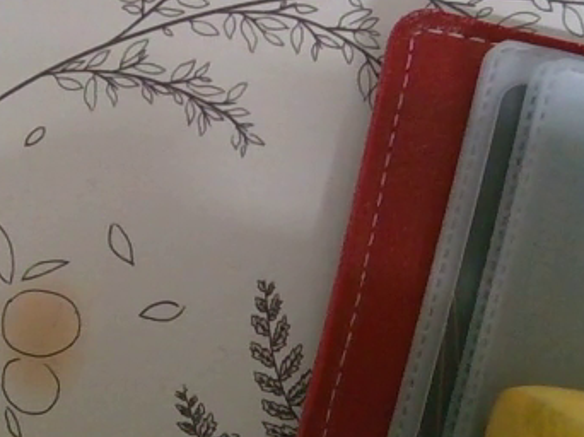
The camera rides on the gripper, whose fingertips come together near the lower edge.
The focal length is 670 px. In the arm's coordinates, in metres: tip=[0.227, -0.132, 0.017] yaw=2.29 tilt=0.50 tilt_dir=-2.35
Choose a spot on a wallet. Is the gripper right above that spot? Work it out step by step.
Wallet: pixel (347, 361)
Spot straight below the gripper: (230, 397)
Offset right in the picture ~ 0.017 m
Offset up in the picture ~ 0.006 m
Picture right, in the arm's axes = (cos(yaw), sin(yaw)) = (cos(2.29), sin(2.29)) = (-0.659, 0.752)
Picture up, in the arm's axes = (-sin(yaw), cos(yaw)) = (-0.752, -0.659)
Move = offset right * picture right + offset up * picture up = 0.017 * (-0.659, 0.752) + 0.006 * (-0.752, -0.659) = (-0.016, 0.009) m
Goal = tip + move = (0.227, -0.132) + (-0.016, 0.009) = (0.211, -0.123) m
Length of the move = sqrt((-0.016)**2 + 0.009**2) = 0.018 m
Lined up (within 0.02 m)? 0.018 < 0.02, so yes
